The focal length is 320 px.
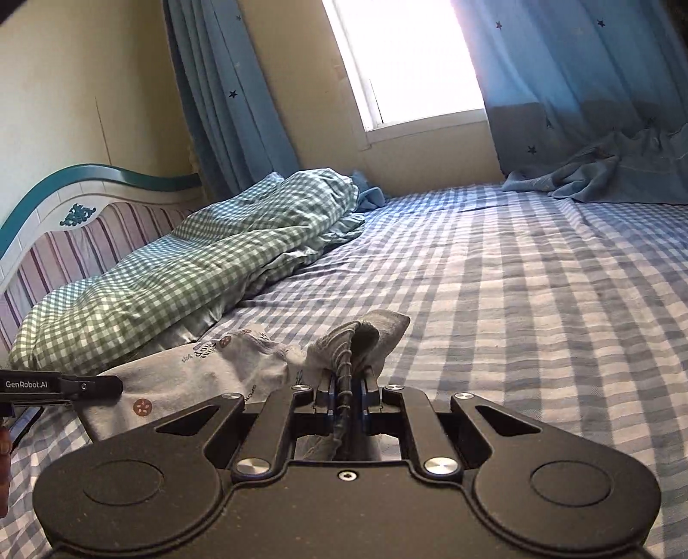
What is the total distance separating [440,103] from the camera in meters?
1.039

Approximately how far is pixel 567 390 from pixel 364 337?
19.8 centimetres

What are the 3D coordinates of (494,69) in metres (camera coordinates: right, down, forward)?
(0.513, -0.796, 0.833)

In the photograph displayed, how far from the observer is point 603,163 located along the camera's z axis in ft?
2.081

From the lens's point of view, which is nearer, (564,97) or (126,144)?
(564,97)

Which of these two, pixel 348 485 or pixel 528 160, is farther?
pixel 528 160

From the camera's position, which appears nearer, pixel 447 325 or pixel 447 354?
pixel 447 354

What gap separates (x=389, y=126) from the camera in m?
1.095

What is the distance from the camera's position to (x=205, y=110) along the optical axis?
1139 mm

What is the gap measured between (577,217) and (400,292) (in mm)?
417

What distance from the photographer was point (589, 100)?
72.8 centimetres

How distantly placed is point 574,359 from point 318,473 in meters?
0.281

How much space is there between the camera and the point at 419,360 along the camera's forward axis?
31.5 cm

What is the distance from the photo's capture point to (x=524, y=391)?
23.0 cm

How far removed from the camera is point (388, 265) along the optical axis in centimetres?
57.4

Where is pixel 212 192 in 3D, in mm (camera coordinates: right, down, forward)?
(-623, -480, 1336)

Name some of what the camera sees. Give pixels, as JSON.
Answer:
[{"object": "pants", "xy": [241, 366]}, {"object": "striped headboard", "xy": [65, 244]}]

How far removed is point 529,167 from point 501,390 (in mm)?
994
